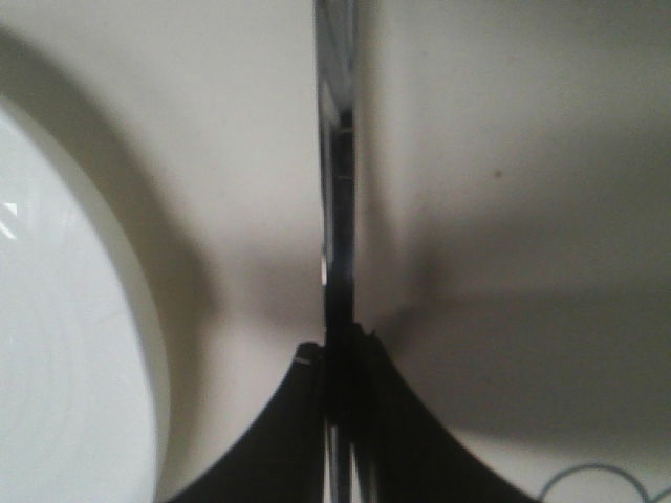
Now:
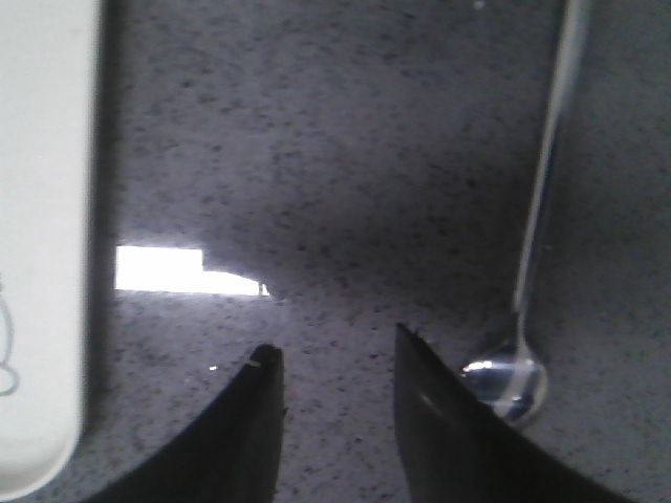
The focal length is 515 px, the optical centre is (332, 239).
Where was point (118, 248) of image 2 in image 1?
out of view
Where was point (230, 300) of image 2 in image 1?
out of view
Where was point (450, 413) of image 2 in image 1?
on the gripper
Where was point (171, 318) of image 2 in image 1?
out of view
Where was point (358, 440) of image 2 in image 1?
out of view
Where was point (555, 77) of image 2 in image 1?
out of view
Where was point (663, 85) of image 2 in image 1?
out of view
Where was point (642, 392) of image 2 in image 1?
out of view
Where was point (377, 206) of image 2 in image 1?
out of view
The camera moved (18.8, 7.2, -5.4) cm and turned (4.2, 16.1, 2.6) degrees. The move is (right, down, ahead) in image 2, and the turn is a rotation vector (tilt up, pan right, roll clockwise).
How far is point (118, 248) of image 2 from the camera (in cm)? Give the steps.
In image 1: out of view, so can't triangulate
Depth ≈ 19.2 cm
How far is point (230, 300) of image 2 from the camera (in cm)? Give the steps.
In image 1: out of view, so can't triangulate
Depth ≈ 19.7 cm
